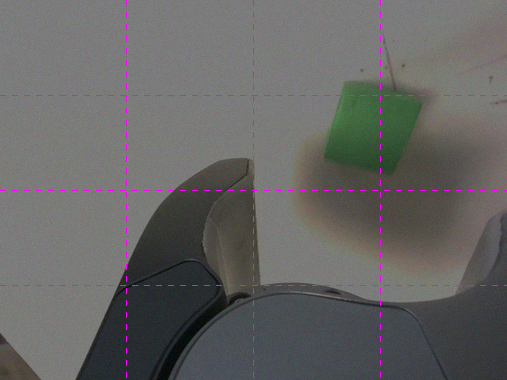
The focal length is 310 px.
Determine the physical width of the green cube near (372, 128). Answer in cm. Around 3.9 centimetres, I'd say.
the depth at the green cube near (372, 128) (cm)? The green cube near (372, 128) sits about 16.2 centimetres away.
